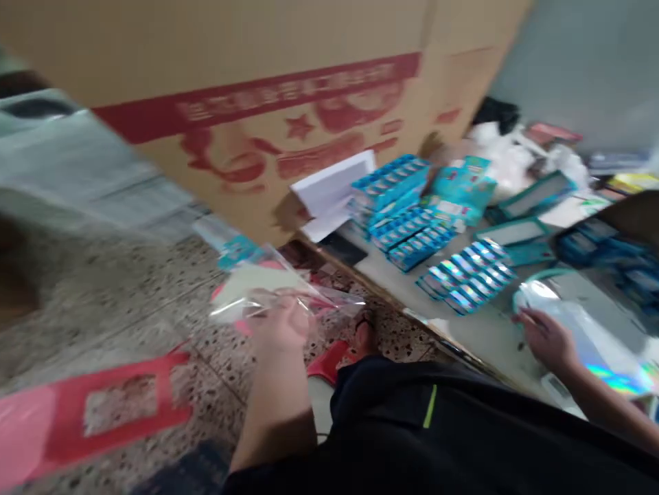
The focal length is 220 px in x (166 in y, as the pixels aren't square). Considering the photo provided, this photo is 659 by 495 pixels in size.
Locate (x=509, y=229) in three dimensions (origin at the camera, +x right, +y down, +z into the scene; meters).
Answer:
(0.620, -0.082, 0.627)

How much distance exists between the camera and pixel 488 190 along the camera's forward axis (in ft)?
2.107

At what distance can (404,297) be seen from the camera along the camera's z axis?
0.610 m

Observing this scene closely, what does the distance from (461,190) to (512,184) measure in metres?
0.210

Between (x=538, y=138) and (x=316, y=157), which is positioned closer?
(x=316, y=157)

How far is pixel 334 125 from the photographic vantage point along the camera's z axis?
18.32 inches

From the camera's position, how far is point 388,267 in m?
0.646

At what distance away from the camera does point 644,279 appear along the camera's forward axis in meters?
0.435

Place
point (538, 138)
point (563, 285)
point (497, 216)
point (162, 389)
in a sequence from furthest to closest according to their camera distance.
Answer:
point (162, 389), point (538, 138), point (497, 216), point (563, 285)

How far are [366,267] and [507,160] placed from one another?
2.252 feet

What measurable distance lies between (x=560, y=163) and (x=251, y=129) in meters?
1.080

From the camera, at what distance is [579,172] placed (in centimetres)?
63.8

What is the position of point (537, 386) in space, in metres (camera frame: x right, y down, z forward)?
(0.492, 0.451, 0.414)

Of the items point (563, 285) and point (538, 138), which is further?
point (538, 138)

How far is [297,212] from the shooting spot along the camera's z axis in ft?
2.133

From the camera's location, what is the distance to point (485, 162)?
0.625 metres

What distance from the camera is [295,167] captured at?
51.9cm

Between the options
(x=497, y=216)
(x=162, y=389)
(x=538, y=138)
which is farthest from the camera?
(x=162, y=389)

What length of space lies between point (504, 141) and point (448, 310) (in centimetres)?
75.2

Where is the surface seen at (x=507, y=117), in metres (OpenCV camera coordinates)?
(0.712, -0.709, 0.724)

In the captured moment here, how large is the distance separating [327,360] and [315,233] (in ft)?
2.316

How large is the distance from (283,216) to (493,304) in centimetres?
70.4
